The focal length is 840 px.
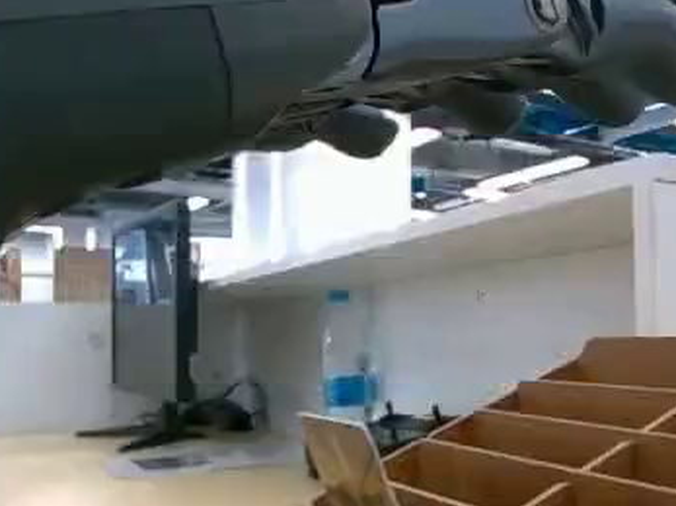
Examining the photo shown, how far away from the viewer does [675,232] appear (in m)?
0.457

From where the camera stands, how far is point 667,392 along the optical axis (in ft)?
0.800

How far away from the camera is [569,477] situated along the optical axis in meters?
0.221

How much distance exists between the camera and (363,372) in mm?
1098

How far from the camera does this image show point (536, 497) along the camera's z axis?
218 mm

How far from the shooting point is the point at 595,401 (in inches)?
10.83

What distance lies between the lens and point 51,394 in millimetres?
1513
